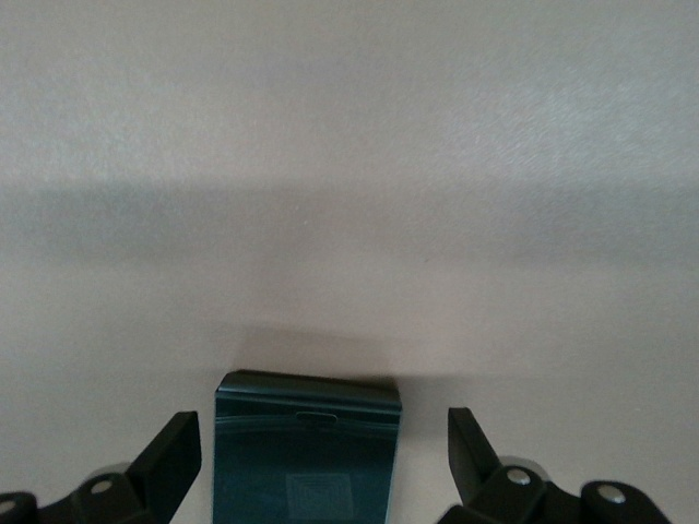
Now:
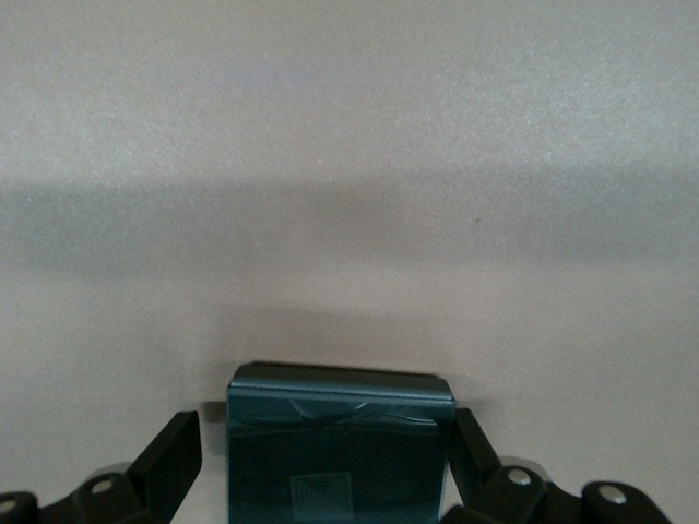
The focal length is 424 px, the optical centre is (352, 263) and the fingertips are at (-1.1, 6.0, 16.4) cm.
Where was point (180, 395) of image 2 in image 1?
[171, 397]
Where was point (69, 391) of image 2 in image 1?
[66, 388]
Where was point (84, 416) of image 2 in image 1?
[82, 413]
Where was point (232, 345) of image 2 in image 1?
[219, 354]
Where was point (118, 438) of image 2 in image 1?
[115, 437]
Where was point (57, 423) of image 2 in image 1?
[54, 419]
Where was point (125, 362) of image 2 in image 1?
[120, 362]
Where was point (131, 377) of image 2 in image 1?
[126, 376]
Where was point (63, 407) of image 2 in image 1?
[61, 403]
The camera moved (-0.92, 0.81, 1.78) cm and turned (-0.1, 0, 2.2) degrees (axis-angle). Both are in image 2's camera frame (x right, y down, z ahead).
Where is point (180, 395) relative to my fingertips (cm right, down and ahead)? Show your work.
Same point in image 1: (171, 397)
Lens distortion: small
Without the rotation = (171, 397) rotated by (0.1, 0, -2.2) degrees = (176, 403)
Parallax in y = 403 - 395 = 8 px, too small to triangulate
Estimated depth ~ 14.9 cm
Right of the camera = (x - centre x) * depth / focal length = (180 - 352) * 14.9 / 424 = -6.0 cm
Down from the camera = (y - centre y) * depth / focal length = (395 - 263) * 14.9 / 424 = 4.6 cm
From the fingertips = (right, down, depth) - fingertips = (-6.0, 4.6, 14.9) - (-1.1, 6.0, 16.4) = (-4.9, -1.4, -1.5) cm
Would closing now pinch that exact spot? maybe
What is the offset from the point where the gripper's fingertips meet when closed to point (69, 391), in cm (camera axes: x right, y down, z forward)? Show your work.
Same point in image 1: (66, 388)
Lens distortion: small
Without the rotation = (66, 388) rotated by (0.1, 0, -2.2) degrees = (71, 398)
Parallax in y = 398 - 391 = 7 px, too small to triangulate
Estimated depth ~ 14.9 cm
Right of the camera ~ -10.1 cm
Down from the camera ~ 4.5 cm
From the fingertips = (right, down, depth) - fingertips = (-10.1, 4.5, 14.9) - (-1.1, 6.0, 16.4) = (-9.0, -1.5, -1.5) cm
Would closing now pinch that exact spot? no
